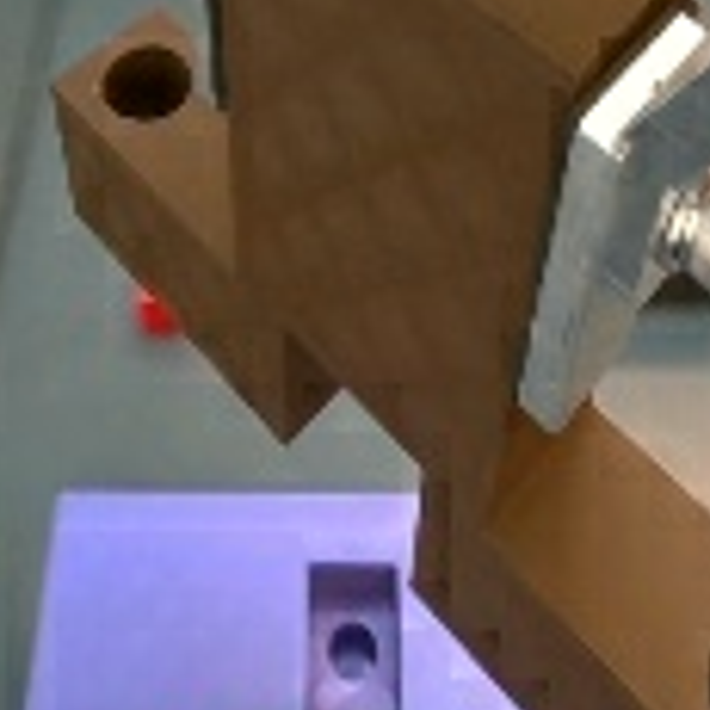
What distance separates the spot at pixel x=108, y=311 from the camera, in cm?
Close to 48.8 cm.
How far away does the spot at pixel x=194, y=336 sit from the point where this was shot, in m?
0.223 m, roughly.
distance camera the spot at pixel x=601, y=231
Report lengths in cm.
11.8 cm, roughly.
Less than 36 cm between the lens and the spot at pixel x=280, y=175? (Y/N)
Y
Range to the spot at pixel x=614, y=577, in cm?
I'd estimate 16.7 cm.
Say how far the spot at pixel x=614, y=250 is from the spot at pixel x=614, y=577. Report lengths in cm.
I'd say 6.2 cm.
